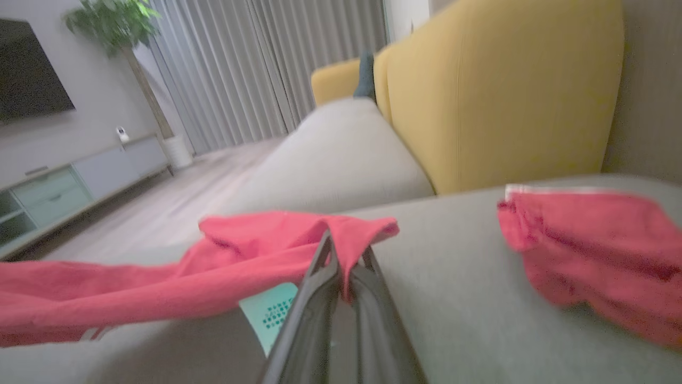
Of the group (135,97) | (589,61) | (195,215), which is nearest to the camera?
(589,61)

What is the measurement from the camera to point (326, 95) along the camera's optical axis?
2660 millimetres

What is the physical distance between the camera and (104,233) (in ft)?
5.827

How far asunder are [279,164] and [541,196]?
2.394ft

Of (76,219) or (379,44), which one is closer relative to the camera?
(76,219)

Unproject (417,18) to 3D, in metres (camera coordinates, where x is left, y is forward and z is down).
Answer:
(-0.516, 1.745, -1.325)

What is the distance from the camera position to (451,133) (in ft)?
1.668

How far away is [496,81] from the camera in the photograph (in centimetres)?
43.4

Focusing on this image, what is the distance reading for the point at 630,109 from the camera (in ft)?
1.426

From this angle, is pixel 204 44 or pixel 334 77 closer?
pixel 334 77

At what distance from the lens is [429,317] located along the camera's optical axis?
0.224m

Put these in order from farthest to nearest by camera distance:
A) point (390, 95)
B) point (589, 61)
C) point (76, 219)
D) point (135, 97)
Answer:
point (135, 97)
point (76, 219)
point (390, 95)
point (589, 61)

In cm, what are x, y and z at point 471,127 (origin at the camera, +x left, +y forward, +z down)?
(-23.9, 47.8, -15.9)

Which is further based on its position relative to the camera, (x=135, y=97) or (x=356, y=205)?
(x=135, y=97)

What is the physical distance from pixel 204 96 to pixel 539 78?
160.01 inches

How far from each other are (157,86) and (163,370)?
414.3 cm

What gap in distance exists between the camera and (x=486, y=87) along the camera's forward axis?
17.35 inches

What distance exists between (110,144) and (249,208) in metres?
2.947

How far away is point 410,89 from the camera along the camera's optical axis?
2.542ft

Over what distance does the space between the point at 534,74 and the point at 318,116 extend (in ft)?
4.995

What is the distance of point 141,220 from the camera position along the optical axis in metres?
1.855

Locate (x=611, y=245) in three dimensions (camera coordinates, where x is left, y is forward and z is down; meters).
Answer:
(-0.184, 0.171, 0.021)

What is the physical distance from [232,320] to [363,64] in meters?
2.387
